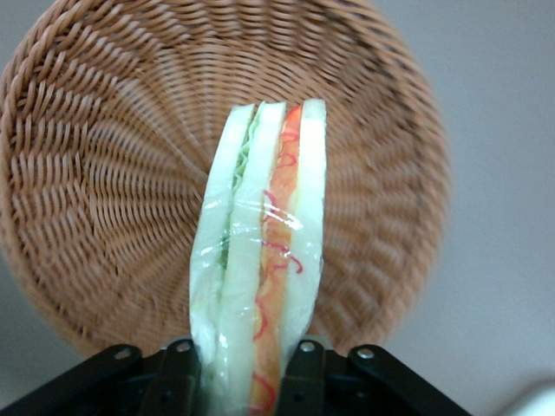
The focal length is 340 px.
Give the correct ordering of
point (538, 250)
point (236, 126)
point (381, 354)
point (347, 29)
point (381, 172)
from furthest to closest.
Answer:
point (538, 250) → point (381, 172) → point (347, 29) → point (236, 126) → point (381, 354)

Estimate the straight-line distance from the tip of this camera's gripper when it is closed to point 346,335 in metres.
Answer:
0.100

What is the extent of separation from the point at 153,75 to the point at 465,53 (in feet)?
0.750

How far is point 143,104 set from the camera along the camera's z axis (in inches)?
9.50

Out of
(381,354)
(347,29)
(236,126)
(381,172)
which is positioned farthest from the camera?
(381,172)

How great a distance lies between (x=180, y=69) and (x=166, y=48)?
1.6 cm

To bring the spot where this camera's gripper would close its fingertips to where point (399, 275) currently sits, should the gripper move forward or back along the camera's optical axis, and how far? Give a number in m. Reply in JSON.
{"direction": "forward", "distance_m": 0.063}

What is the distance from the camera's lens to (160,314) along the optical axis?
0.867 ft

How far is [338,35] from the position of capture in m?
0.205

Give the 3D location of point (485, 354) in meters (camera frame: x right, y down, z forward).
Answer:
(0.182, 0.125, 0.295)

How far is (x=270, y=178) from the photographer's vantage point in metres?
0.144

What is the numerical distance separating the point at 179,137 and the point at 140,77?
0.049 m

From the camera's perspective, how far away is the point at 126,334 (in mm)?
249

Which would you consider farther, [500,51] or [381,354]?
[500,51]

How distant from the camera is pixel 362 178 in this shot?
0.249m

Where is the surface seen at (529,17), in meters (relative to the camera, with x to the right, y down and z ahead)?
(0.181, -0.141, 0.243)

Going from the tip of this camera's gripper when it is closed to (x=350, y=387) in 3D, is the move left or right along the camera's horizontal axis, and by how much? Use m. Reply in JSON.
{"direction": "right", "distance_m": 0.034}

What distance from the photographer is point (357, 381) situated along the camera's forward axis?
10.5 centimetres

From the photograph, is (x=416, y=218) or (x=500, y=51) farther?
(x=500, y=51)

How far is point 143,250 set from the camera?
261 millimetres

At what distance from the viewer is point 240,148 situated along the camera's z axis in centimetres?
15.4

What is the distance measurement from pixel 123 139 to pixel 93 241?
0.272 ft

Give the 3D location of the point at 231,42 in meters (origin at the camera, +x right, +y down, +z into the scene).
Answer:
(-0.034, -0.119, 0.234)

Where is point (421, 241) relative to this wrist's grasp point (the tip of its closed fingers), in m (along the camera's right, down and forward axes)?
(0.103, -0.034, 0.052)

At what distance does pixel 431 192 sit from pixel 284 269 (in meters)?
0.129

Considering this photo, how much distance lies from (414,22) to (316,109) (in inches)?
5.61

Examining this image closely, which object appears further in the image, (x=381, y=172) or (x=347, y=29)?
(x=381, y=172)
